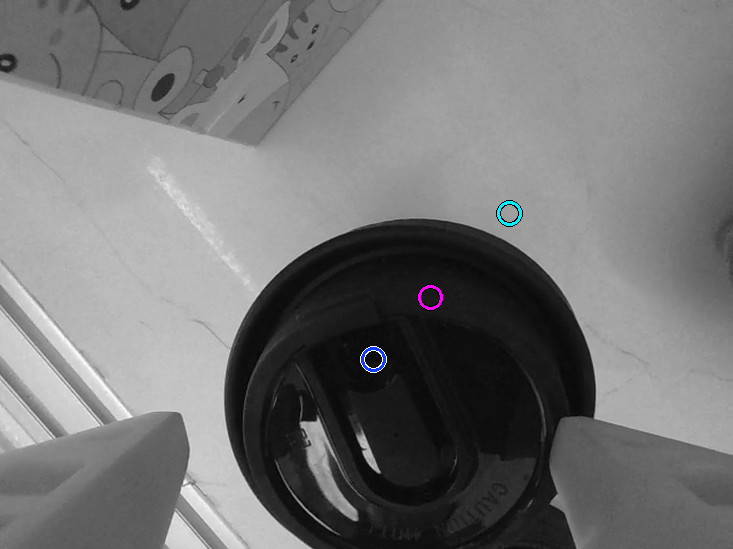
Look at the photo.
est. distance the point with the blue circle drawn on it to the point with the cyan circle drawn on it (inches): 5.5
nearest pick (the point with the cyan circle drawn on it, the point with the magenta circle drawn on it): point with the magenta circle drawn on it
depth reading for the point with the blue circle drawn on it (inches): 3.5
